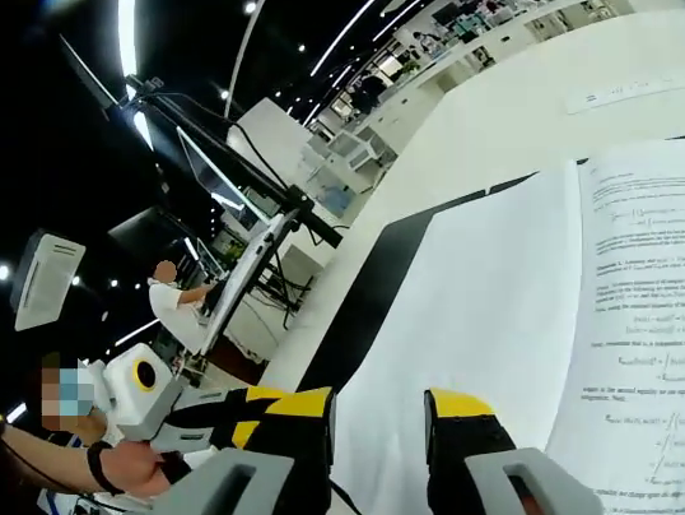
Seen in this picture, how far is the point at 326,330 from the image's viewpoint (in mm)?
340

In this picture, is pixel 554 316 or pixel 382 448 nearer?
pixel 554 316

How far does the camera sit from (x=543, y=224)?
6.09 inches

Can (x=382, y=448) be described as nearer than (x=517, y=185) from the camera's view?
Yes

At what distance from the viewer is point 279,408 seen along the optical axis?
82 millimetres

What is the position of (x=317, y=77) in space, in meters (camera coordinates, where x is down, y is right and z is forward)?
(-3.681, -0.614, 4.593)

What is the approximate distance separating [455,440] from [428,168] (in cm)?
43.8

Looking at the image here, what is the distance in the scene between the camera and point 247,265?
0.420 m

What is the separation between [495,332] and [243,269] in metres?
0.393

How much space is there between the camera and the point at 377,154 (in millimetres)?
2941

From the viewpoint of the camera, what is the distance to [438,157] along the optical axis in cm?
42.9

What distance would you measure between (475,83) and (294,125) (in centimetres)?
428.6

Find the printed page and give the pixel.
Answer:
(684, 307)

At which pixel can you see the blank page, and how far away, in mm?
(493,307), 155 mm

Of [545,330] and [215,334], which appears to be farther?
[215,334]

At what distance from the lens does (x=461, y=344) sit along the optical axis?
15.8 centimetres

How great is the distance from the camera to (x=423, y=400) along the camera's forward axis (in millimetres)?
153

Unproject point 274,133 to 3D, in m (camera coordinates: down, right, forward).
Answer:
(-2.121, -1.205, 4.162)

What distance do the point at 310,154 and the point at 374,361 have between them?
12.807 ft
